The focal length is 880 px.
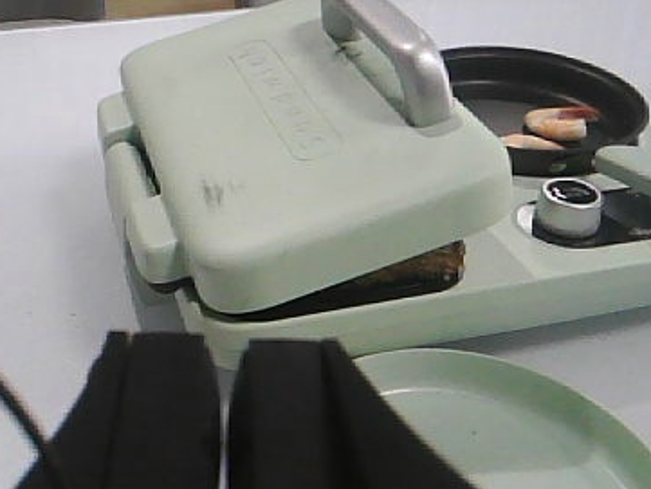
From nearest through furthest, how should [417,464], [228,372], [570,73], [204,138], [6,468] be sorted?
[417,464] < [6,468] < [228,372] < [204,138] < [570,73]

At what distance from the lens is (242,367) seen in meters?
0.11

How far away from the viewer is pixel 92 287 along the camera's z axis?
1.732 feet

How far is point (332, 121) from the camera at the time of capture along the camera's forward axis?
1.535 ft

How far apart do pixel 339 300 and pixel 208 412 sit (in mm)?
344

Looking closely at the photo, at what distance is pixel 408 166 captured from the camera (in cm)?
42.8

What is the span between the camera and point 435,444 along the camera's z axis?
440mm

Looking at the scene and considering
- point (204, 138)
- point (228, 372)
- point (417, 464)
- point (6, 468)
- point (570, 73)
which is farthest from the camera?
point (570, 73)

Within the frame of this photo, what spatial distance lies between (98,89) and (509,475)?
49.7 cm

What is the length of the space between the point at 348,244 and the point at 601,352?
0.18 metres

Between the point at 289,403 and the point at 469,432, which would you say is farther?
the point at 469,432

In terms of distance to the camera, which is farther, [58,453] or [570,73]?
[570,73]

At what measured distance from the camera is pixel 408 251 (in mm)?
427

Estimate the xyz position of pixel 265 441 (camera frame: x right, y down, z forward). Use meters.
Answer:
(-0.006, 0.021, 0.095)

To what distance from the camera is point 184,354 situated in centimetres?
10.7

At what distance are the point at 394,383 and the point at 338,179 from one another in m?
0.11

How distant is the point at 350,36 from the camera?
1.731ft

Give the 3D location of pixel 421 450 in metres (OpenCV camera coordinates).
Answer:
(0.009, 0.020, 0.088)

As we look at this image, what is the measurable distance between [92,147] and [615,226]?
38.3 cm

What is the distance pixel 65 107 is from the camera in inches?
28.68

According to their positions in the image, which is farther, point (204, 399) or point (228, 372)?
point (228, 372)

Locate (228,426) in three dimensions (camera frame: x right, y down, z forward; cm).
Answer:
(-1.2, 2.3, 11.2)

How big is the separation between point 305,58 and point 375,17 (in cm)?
6.3
